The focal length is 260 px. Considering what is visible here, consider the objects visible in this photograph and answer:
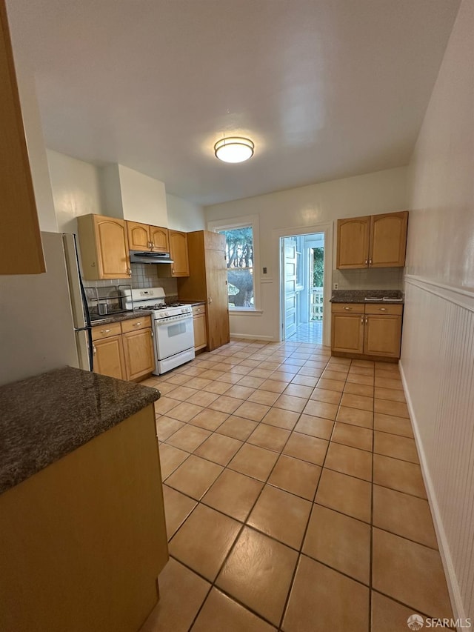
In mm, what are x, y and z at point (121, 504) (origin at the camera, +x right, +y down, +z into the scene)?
(-395, 645, 882)

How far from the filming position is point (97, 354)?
2781 mm

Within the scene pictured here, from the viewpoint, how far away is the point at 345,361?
3797 millimetres

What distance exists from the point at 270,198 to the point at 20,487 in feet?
16.3

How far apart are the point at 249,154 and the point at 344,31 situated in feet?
4.38

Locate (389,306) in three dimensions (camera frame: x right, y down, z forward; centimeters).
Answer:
(209, -13, 351)

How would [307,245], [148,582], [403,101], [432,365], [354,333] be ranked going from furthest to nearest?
[307,245], [354,333], [403,101], [432,365], [148,582]

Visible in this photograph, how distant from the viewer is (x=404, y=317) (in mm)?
3334

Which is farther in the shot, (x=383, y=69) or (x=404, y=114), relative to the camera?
(x=404, y=114)

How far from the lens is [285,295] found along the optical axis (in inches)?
202

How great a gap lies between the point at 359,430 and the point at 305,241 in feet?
15.8

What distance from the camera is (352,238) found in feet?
12.5

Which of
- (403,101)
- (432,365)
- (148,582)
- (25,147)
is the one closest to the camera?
(25,147)

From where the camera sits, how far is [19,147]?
68 centimetres

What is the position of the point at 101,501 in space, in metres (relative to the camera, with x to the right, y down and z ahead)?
(-0.43, 0.59, 0.82)

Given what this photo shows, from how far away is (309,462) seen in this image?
182cm

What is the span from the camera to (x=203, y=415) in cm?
248

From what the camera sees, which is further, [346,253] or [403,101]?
[346,253]

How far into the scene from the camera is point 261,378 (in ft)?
10.9

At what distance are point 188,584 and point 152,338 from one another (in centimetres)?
267

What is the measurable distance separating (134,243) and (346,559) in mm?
3636

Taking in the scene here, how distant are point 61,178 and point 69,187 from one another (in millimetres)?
114
